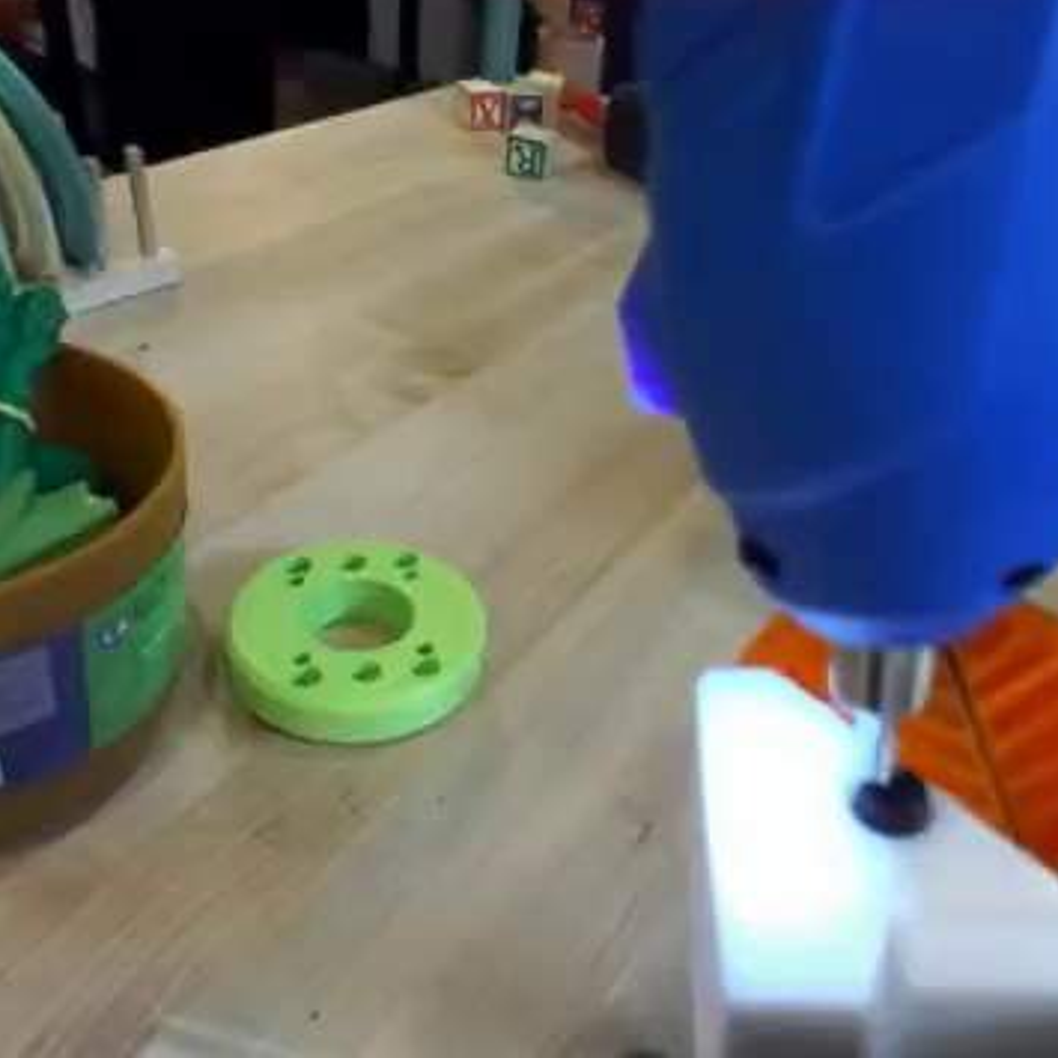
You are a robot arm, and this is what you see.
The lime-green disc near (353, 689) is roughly 8.4 centimetres across.
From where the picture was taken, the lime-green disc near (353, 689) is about 35.2 centimetres away.
